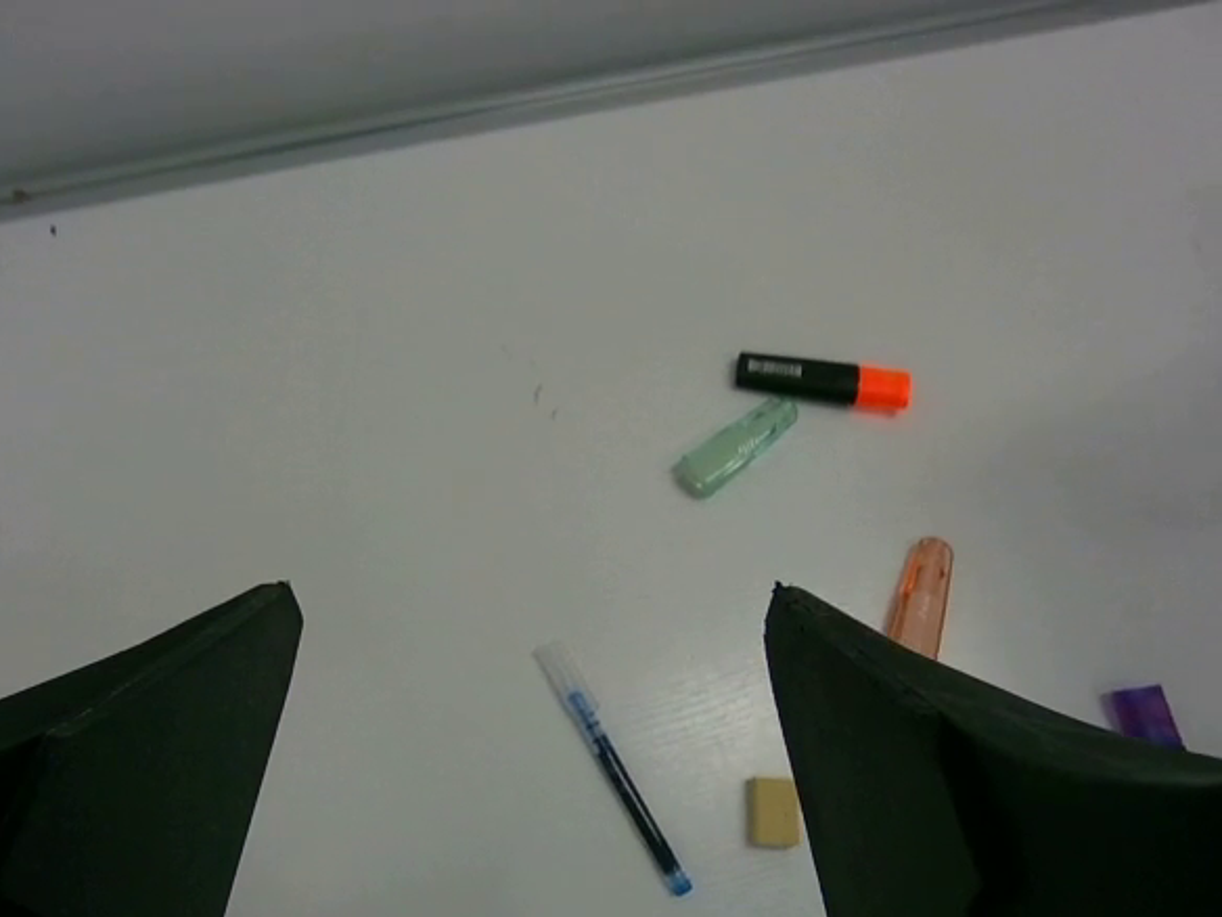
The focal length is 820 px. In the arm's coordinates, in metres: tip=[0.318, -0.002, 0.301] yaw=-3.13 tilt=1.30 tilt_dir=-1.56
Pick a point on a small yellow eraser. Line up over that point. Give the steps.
Small yellow eraser: at (773, 800)
Spot straight below the gripper: (548, 779)
Offset right in the picture ≈ 0.113 m
Offset up in the picture ≈ -0.012 m
Picture right, in the arm's axes = (cos(yaw), sin(yaw)) = (cos(-3.13), sin(-3.13)) = (-1.000, -0.012)
Picture up, in the arm's axes = (-sin(yaw), cos(yaw)) = (0.012, -1.000)
Move = offset right × picture right + offset up × picture up = 0.113 × (-1.000, -0.012) + (-0.012) × (0.012, -1.000) = (-0.113, 0.011) m
New position = tip + move = (0.318, -0.002) + (-0.113, 0.011) = (0.205, 0.009) m
Length of the move = √((-0.113)² + 0.011²) = 0.114 m
Already lined up (within 0.02 m)? 0.114 ≥ 0.02, so no
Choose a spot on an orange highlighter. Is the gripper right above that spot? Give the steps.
Orange highlighter: at (917, 612)
Spot straight below the gripper: (548, 779)
Offset right in the picture ≈ 0.203 m
Offset up in the picture ≈ 0.084 m
Picture right, in the arm's axes = (cos(yaw), sin(yaw)) = (cos(-3.13), sin(-3.13)) = (-1.000, -0.012)
Picture up, in the arm's axes = (-sin(yaw), cos(yaw)) = (0.012, -1.000)
Move = offset right × picture right + offset up × picture up = 0.203 × (-1.000, -0.012) + 0.084 × (0.012, -1.000) = (-0.202, -0.086) m
New position = tip + move = (0.318, -0.002) + (-0.202, -0.086) = (0.116, -0.088) m
Length of the move = √((-0.202)² + (-0.086)²) = 0.220 m
Lined up (within 0.02 m)? 0.220 ≥ 0.02, so no
